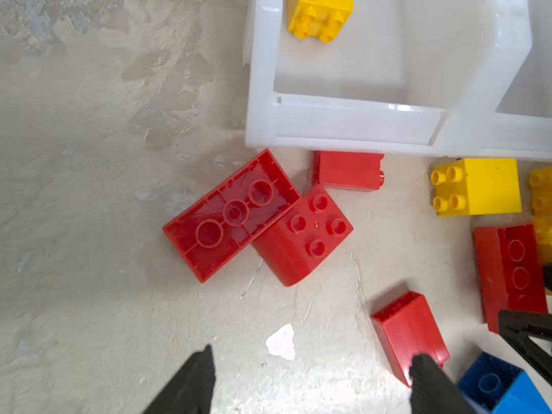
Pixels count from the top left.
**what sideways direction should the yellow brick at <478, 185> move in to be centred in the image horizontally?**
Left

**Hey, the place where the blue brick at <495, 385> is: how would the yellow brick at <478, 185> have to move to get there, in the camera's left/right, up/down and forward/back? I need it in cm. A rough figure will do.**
1 centimeter right, 11 centimeters down, 0 centimeters forward

